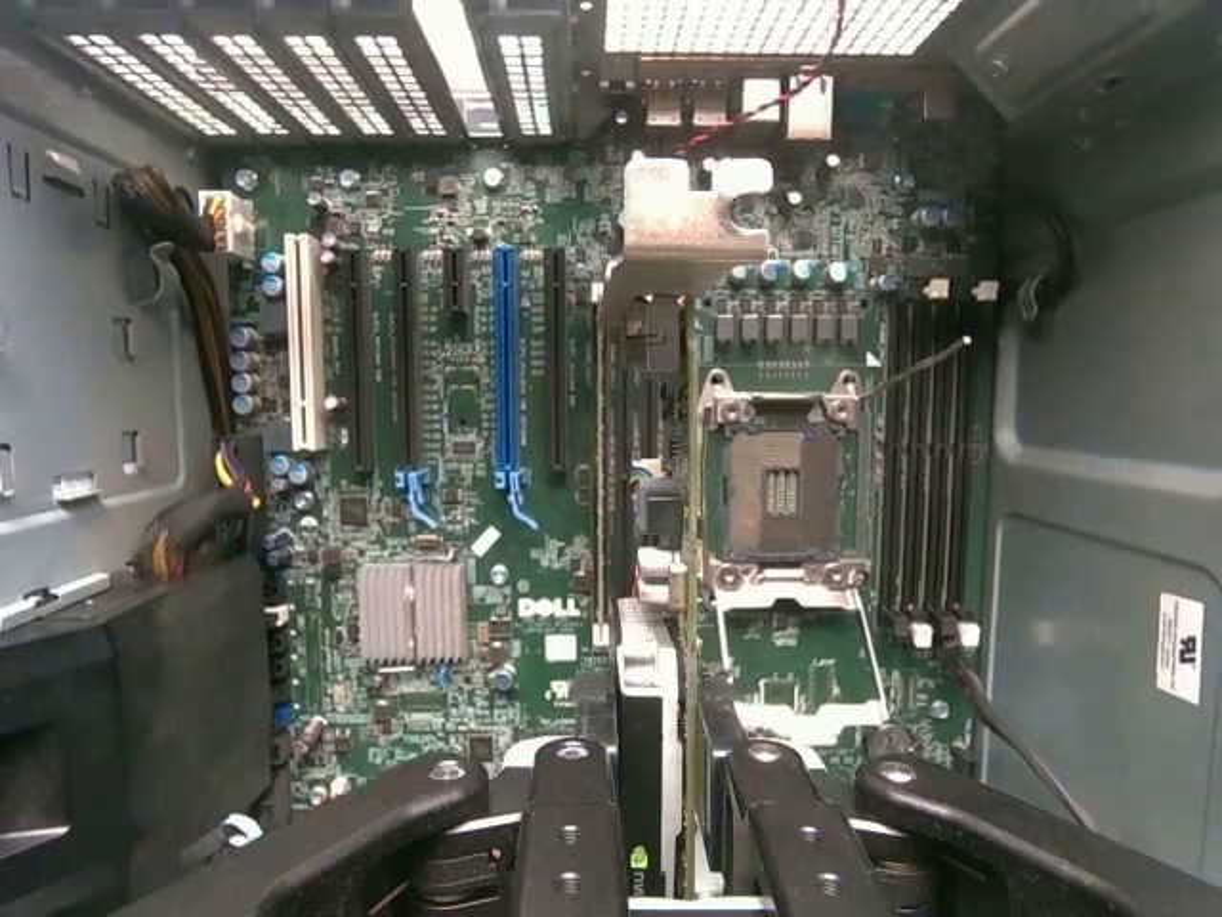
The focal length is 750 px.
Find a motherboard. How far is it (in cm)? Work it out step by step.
Position in the image: (422, 354)
Edge pixels: (267, 470), (987, 426)
Size in pixels = √((987 − 267)² + (470 − 426)²) = 721 px
True size ≈ 30.5 cm
Depth = focal length × true size / size in pixels = 750 × 30.5 / 721 = 31.7 cm
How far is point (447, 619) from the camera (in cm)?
31.8
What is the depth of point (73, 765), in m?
0.199
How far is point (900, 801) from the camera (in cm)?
9.4
